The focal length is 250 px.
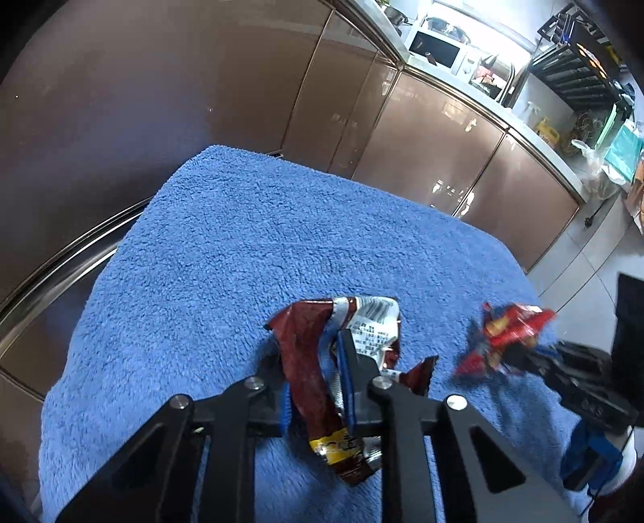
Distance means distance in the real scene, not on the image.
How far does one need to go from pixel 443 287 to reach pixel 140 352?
26.0 centimetres

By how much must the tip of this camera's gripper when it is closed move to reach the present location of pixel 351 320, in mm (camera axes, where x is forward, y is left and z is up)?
(-3, -18, 8)

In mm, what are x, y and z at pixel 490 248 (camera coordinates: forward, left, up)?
(356, -300, 39)

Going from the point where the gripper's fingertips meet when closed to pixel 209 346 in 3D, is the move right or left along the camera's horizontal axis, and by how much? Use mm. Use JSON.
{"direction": "left", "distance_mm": 60}

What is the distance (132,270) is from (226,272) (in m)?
0.069

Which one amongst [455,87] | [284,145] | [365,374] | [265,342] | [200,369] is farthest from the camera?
[455,87]

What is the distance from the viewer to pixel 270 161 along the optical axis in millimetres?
287

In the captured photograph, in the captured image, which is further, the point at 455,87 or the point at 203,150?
the point at 455,87

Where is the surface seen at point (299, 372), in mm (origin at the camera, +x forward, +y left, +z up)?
(104, 8, -45)

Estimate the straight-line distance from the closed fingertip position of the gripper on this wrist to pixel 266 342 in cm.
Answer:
3.2

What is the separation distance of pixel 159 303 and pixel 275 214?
13.0cm

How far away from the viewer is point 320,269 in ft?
0.626

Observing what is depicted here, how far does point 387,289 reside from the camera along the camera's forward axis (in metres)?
0.200

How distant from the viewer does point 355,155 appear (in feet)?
2.829

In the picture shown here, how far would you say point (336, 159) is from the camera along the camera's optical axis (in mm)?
720

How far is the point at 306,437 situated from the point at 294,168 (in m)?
0.285

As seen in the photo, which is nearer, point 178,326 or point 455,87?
point 178,326

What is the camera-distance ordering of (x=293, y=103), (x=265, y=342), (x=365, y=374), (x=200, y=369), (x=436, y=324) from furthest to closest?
(x=293, y=103) > (x=436, y=324) > (x=265, y=342) > (x=200, y=369) > (x=365, y=374)

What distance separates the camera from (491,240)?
1.272 ft

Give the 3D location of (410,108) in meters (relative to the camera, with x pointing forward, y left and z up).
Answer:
(0.730, -0.341, 0.603)

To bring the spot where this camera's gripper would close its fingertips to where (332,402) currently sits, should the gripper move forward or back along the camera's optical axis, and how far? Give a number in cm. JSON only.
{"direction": "back", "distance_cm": 2.8}

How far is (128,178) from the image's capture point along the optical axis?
0.616 feet

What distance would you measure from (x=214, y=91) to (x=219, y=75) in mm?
21

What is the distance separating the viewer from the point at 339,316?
0.122m

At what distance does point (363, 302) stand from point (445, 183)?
2.990 feet

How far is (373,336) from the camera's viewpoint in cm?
13.4

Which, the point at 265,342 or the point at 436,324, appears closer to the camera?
the point at 265,342
